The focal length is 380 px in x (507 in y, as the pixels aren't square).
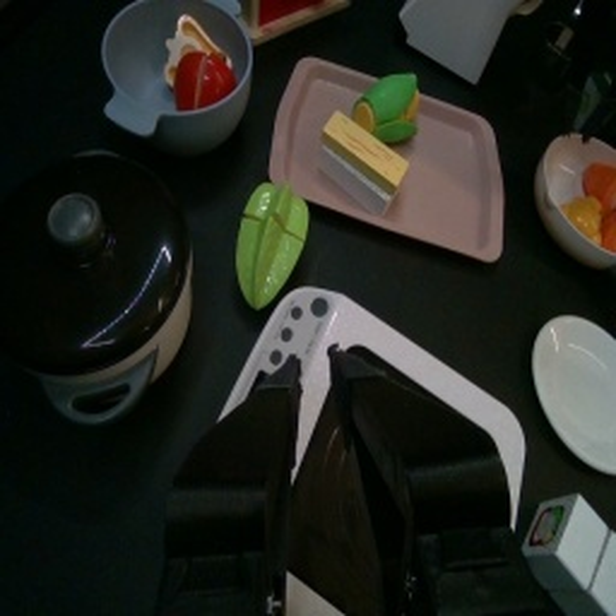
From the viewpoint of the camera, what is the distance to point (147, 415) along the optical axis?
0.861 feet

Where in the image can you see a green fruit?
(270,241)

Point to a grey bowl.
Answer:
[150,92]

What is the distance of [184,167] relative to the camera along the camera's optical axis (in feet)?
1.132

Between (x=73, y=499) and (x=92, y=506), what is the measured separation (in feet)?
0.042

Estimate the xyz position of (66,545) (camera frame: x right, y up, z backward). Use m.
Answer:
(-0.150, -0.109, -0.230)

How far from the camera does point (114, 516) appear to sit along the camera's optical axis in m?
0.238

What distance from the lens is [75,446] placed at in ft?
0.820

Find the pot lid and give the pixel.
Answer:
[97,253]

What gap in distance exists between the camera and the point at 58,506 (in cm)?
23.7

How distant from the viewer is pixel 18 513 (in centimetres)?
23.3

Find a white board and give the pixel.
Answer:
[436,376]

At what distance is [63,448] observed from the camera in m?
0.248

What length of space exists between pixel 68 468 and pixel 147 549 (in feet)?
0.222

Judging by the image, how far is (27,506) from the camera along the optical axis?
235 millimetres

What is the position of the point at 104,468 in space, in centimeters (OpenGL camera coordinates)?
(-13.5, -7.8, -24.7)

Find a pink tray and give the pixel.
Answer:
(470,205)
